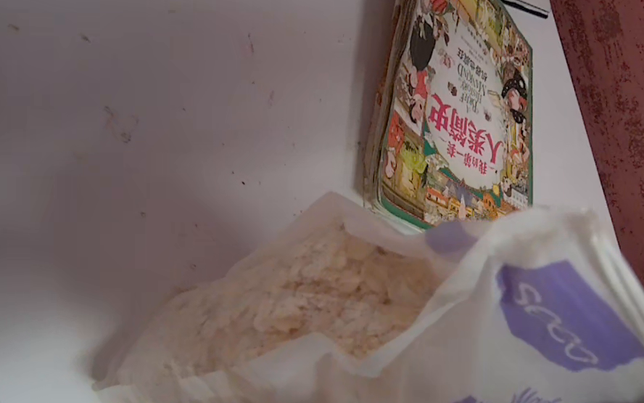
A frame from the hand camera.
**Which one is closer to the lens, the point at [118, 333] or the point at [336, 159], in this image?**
the point at [118, 333]

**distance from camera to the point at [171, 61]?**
approx. 26.7 cm

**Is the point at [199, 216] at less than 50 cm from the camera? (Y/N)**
Y

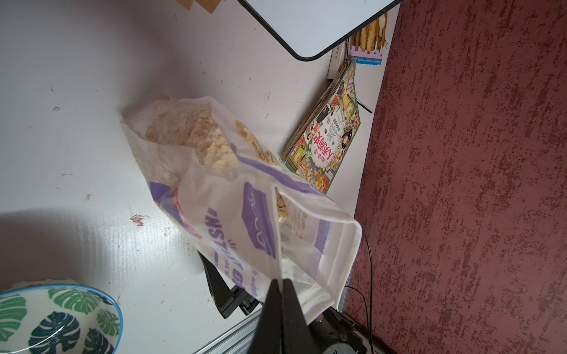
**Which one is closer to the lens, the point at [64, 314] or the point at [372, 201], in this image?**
the point at [64, 314]

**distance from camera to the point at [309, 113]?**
approx. 37.5 cm

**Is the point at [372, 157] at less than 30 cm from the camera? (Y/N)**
N

